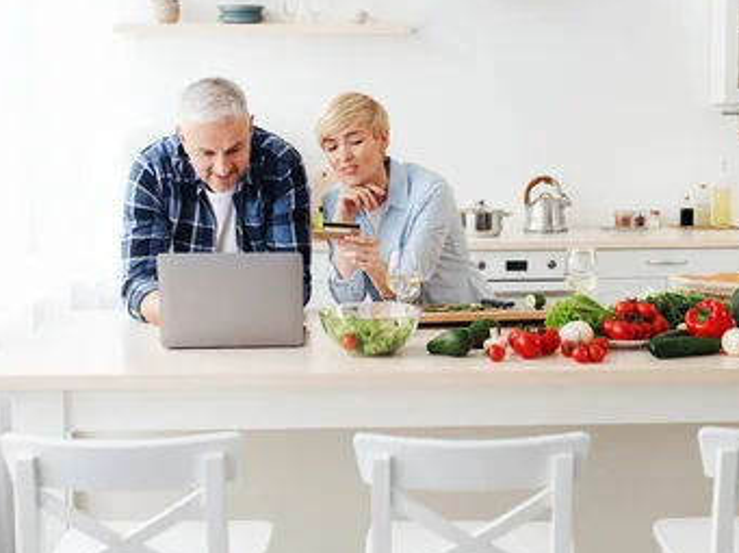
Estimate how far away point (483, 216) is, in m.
5.371
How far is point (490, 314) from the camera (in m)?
3.105
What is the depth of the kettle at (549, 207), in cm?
553.9
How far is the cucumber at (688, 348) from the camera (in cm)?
276.4
